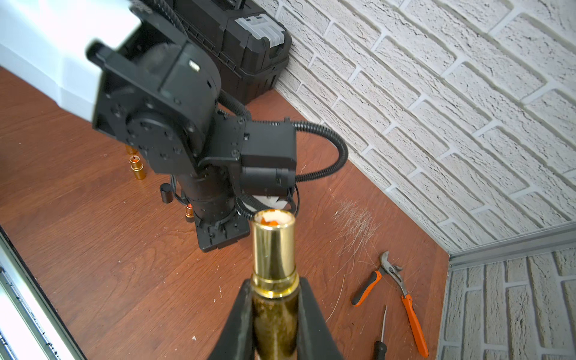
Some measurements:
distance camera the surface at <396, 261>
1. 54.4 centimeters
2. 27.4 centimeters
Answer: 1
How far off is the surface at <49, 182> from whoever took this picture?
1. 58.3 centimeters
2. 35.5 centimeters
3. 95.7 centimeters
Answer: 2
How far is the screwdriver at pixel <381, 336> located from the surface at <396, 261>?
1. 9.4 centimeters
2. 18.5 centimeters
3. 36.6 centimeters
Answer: 2
